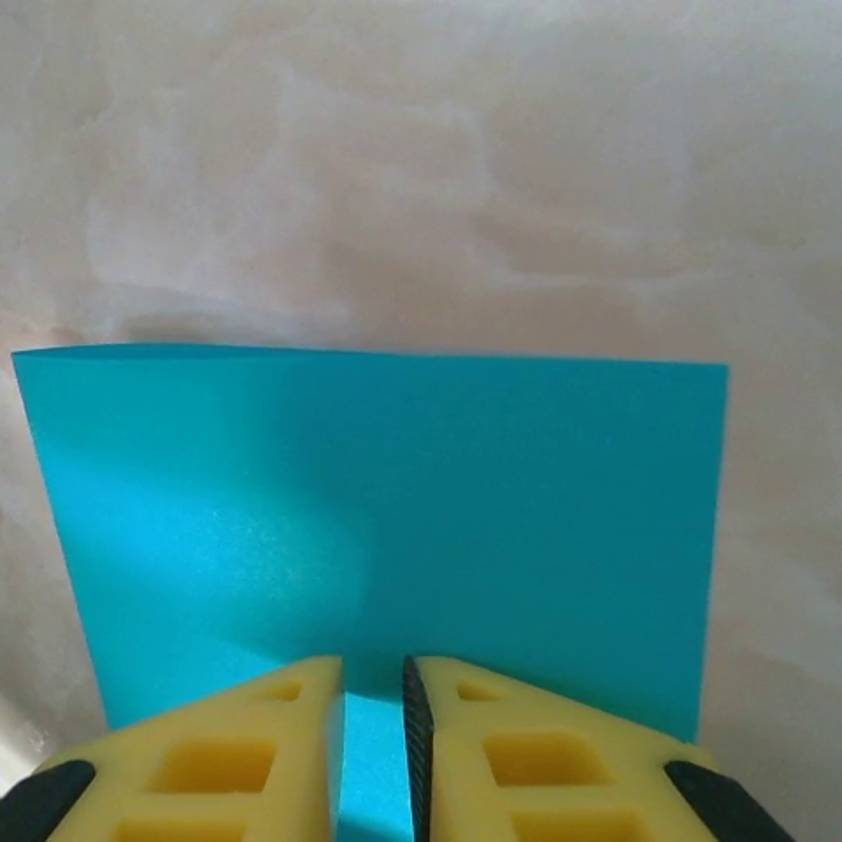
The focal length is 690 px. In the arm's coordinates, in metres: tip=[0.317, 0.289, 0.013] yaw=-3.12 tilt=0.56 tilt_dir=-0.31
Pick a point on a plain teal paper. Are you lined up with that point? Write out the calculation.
Plain teal paper: at (265, 507)
Going straight down, the gripper lands at: (383, 687)
Error right in the image ≈ -0.017 m
Error up in the image ≈ 0.023 m
Image right, in the arm's axes = (cos(yaw), sin(yaw)) = (cos(-3.12), sin(-3.12)) = (-1.000, -0.022)
Image up, in the arm's axes = (-sin(yaw), cos(yaw)) = (0.022, -1.000)
Move = error right × image right + error up × image up = -0.017 × (-1.000, -0.022) + 0.023 × (0.022, -1.000) = (0.018, -0.023) m
New position = tip + move = (0.317, 0.289) + (0.018, -0.023) = (0.335, 0.266) m
Distance to move = √(0.018² + (-0.023)²) = 0.029 m
Lined up (within 0.02 m)? 0.029 ≥ 0.02, so no
